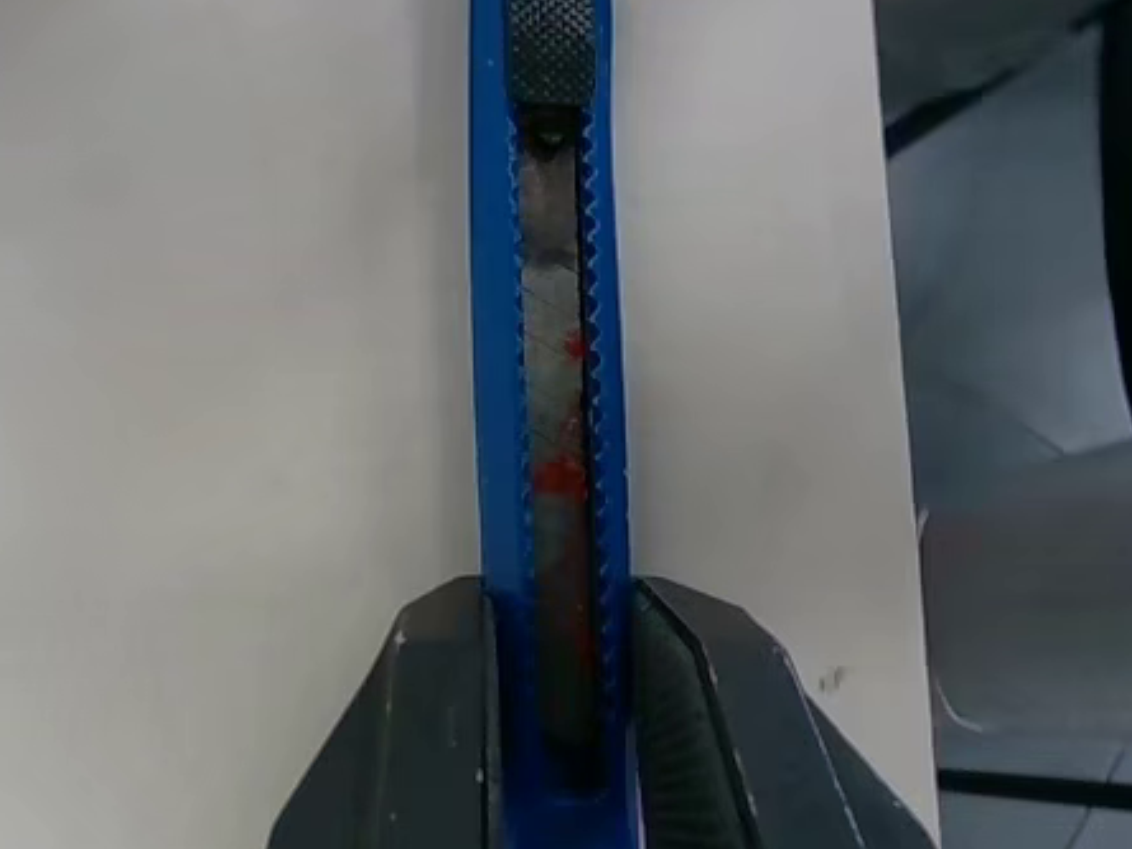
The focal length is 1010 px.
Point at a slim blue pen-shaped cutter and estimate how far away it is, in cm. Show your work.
Pixel: (553, 481)
Opposite edges: (478, 429), (625, 424)
Size in the image = √((625 - 478)² + (429 - 424)²) = 147 px
Real size ≈ 1.5 cm
Distance from the camera = focal length × real size / size in the image = 1010 × 1.5 / 147 = 10.3 cm
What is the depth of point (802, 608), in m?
0.112
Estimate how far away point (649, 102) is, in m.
0.118
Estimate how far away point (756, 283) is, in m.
0.116
